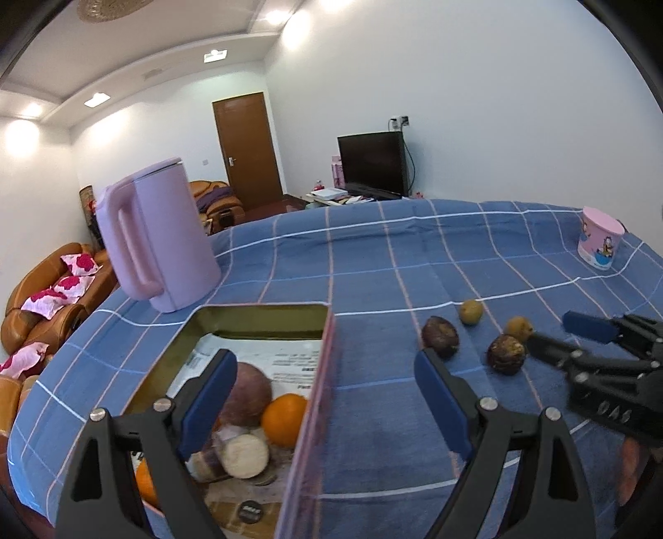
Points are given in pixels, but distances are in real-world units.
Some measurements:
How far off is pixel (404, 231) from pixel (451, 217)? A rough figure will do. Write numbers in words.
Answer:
nine centimetres
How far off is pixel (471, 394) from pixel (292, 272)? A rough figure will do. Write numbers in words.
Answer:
thirty-two centimetres
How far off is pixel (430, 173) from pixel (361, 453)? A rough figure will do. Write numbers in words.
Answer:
one hundred sixty-four centimetres
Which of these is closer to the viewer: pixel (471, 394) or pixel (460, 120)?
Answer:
pixel (471, 394)
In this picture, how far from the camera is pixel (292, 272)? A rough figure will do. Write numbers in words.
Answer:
thirty-seven centimetres
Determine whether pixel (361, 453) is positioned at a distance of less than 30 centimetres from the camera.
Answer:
yes
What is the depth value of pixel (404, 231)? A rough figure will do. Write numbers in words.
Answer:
thirty-seven centimetres
